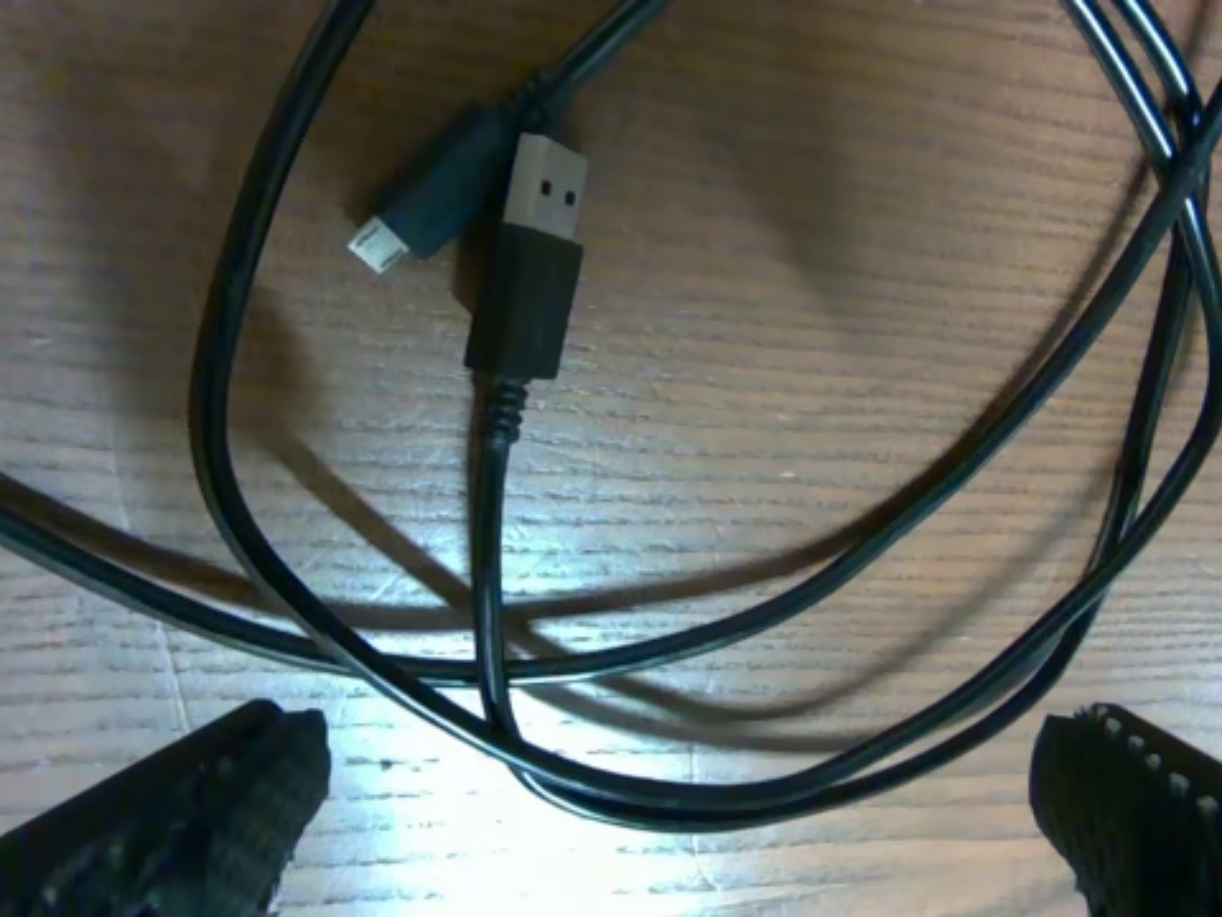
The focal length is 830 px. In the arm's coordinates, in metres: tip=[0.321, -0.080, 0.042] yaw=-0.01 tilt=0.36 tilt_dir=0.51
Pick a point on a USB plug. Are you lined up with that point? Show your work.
USB plug: pixel (523, 304)
Spot straight below the gripper: (585, 570)
Gap right in the picture ≈ -0.009 m
Gap up in the picture ≈ 0.047 m
Picture right, in the arm's axes = (cos(yaw), sin(yaw)) = (cos(-0.01), sin(-0.01)) = (1.000, -0.010)
Picture up, in the arm's axes = (-sin(yaw), cos(yaw)) = (0.010, 1.000)
Move = gap right × picture right + gap up × picture up = -0.009 × (1.000, -0.010) + 0.047 × (0.010, 1.000) = (-0.009, 0.047) m
Goal = tip + move = (0.321, -0.080) + (-0.009, 0.047) = (0.312, -0.033) m
Distance to move = √((-0.009)² + 0.047²) = 0.048 m
Lined up (within 0.02 m)? 0.048 ≥ 0.02, so no
